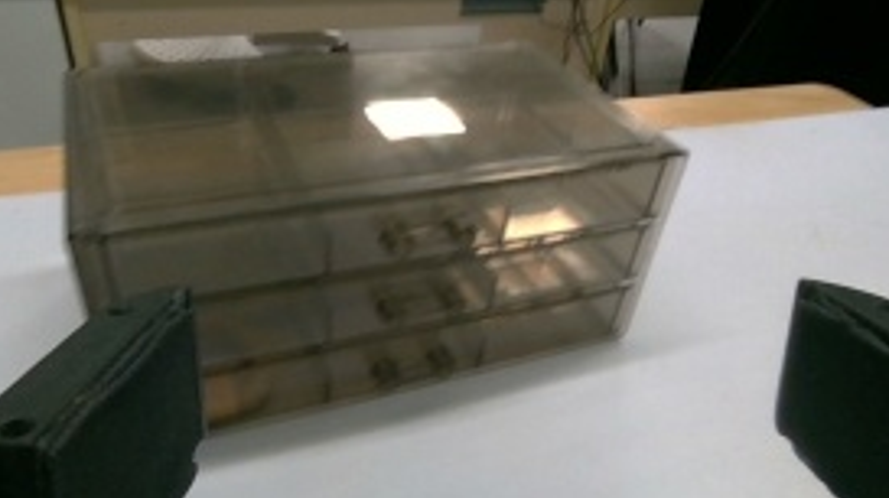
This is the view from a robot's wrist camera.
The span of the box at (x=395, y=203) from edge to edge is 16 centimetres.
